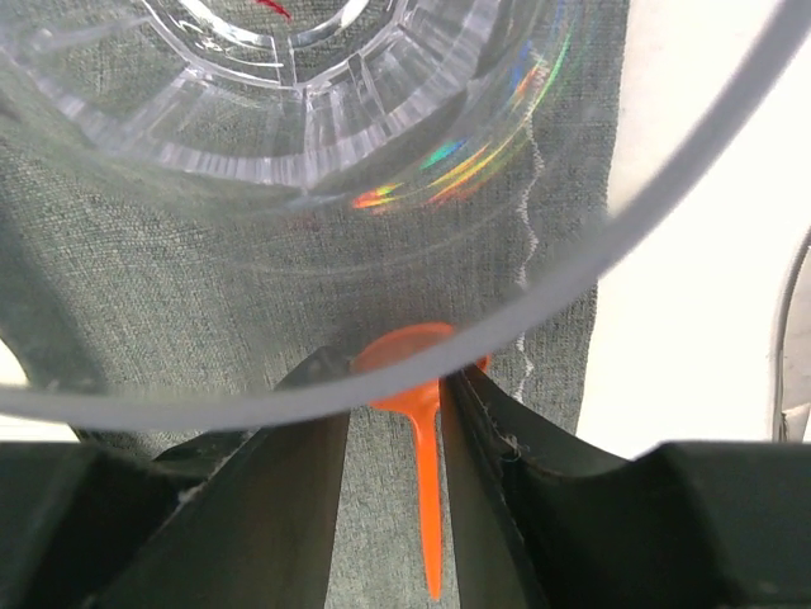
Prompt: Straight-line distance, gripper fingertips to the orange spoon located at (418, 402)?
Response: ~0.9 inches.

